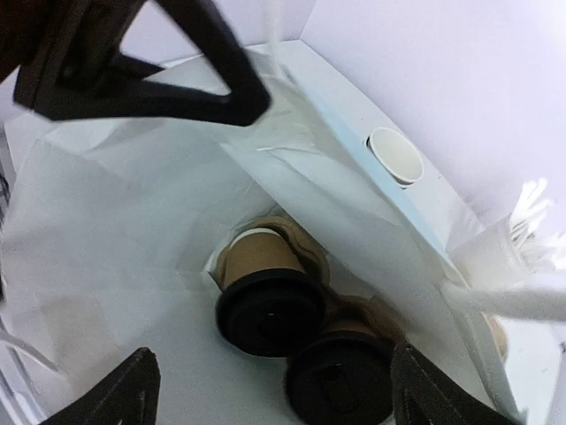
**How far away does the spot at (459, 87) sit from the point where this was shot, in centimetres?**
Looks like 51.8 centimetres.

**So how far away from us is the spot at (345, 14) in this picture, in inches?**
Around 23.9 inches.

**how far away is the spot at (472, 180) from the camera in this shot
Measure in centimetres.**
Around 58.8 centimetres.

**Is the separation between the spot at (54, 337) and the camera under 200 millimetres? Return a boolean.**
False

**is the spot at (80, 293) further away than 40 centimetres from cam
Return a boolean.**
False

